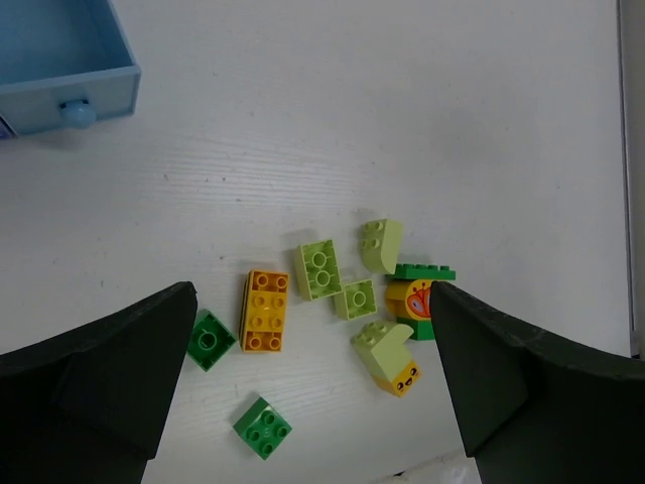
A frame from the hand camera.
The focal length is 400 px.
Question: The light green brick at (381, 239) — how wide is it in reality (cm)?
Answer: approx. 3.8cm

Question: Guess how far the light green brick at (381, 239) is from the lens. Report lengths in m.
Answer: approx. 0.353m

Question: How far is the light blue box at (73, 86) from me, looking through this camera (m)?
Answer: approx. 0.208m

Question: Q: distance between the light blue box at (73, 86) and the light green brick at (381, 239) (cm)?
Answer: approx. 24.8cm

